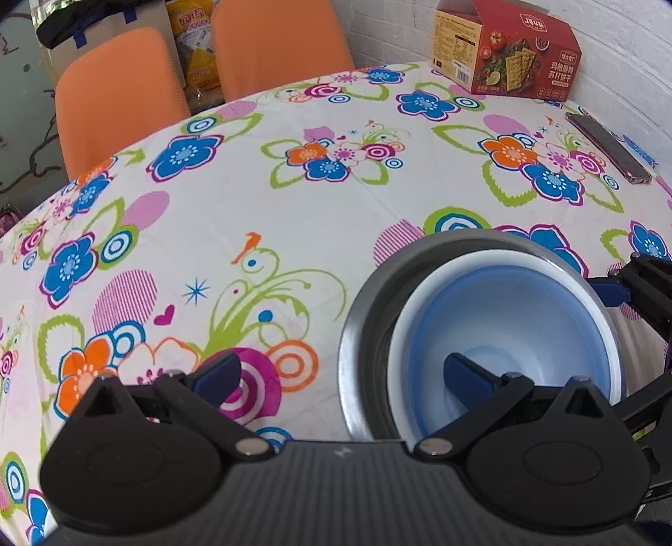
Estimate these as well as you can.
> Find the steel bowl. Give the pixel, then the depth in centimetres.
(365,302), 13.3 cm
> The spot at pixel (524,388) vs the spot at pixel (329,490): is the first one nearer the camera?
no
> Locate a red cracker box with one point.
(513,54)
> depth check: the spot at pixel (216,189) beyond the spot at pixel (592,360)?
yes
